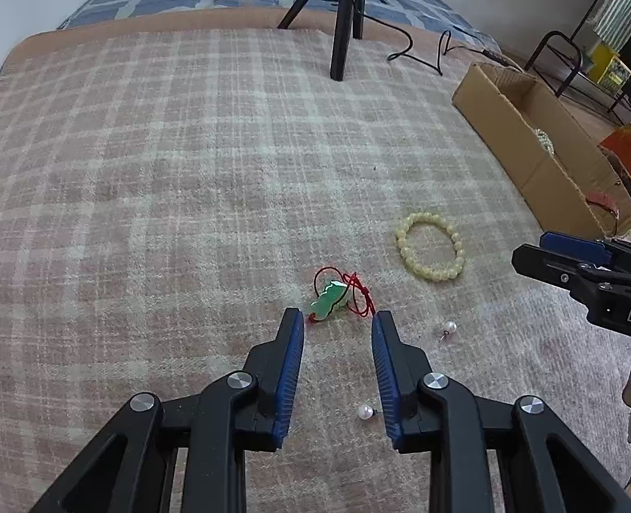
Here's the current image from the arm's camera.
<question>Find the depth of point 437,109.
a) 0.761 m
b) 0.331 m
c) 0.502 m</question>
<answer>b</answer>
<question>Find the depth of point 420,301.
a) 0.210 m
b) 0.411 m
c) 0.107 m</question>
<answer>a</answer>
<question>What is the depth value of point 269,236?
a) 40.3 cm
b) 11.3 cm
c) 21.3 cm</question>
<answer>c</answer>
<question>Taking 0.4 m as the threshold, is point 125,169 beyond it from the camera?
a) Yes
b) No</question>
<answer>b</answer>
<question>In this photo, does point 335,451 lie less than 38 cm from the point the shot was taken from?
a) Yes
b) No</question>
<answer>a</answer>
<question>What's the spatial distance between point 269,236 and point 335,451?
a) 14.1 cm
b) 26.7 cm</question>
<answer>a</answer>
